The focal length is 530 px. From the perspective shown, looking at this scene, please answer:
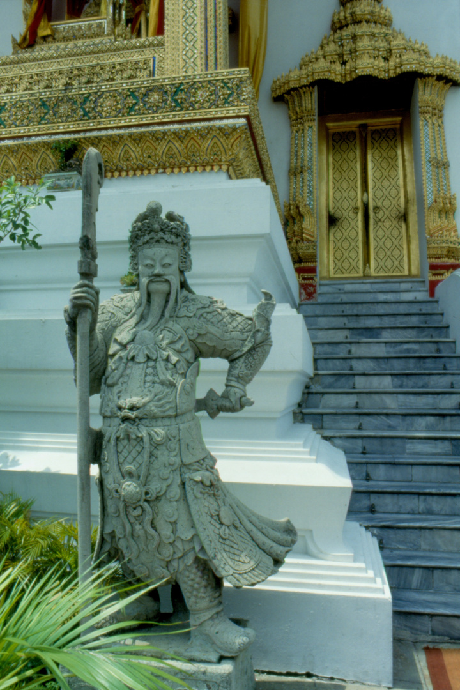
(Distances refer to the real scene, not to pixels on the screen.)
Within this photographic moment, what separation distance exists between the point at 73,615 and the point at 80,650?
21.4 inches

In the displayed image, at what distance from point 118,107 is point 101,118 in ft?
0.46

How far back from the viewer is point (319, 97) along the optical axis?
7.59 meters

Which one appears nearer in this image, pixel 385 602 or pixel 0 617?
pixel 0 617

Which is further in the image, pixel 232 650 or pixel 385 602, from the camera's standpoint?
pixel 385 602

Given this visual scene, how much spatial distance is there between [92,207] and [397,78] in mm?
6792

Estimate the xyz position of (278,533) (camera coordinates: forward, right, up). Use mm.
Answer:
(1999, 184, -709)

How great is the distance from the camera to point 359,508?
3.35m

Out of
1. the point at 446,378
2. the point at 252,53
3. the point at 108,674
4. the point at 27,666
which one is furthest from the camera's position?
the point at 252,53

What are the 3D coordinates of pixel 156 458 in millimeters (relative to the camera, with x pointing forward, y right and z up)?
(1776, -245, -380)

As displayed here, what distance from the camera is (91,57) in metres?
4.80

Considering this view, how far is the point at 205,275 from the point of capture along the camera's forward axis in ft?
10.0

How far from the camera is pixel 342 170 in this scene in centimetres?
790

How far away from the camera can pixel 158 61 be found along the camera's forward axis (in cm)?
436

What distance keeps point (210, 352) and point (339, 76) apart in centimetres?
644

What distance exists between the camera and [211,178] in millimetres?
3607

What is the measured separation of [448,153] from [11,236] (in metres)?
6.39

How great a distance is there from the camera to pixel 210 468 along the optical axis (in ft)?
6.13

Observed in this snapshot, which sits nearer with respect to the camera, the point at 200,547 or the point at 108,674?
the point at 108,674

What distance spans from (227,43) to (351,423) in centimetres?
322

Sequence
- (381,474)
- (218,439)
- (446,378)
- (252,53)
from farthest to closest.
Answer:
1. (252,53)
2. (446,378)
3. (381,474)
4. (218,439)

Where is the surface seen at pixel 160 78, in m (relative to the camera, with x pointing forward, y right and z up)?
(3.67, -0.48, 1.84)

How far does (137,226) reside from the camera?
76.9 inches
